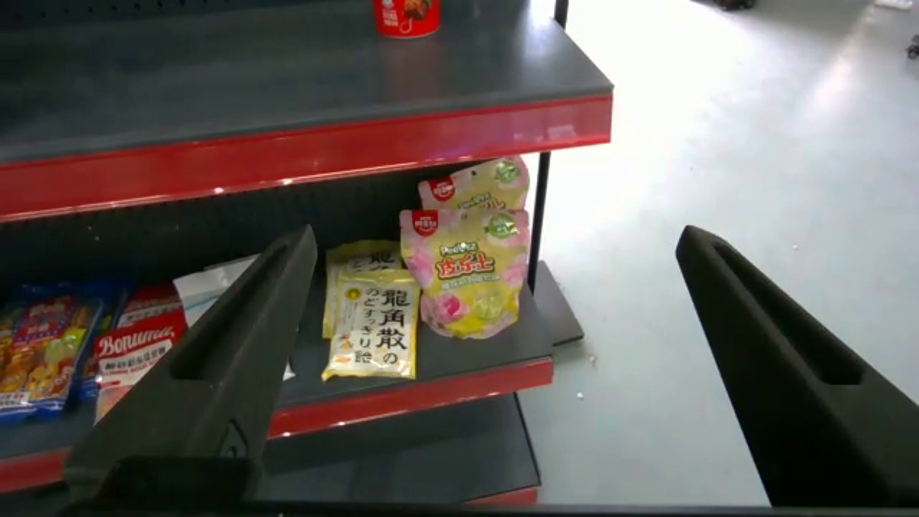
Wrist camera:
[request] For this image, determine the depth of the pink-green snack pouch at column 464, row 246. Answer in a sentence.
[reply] The depth is 64.5 centimetres.
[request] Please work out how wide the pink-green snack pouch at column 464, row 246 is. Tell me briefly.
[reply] About 16.0 centimetres across.
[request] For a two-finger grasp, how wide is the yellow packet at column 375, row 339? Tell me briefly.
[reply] Somewhere near 12.2 centimetres.
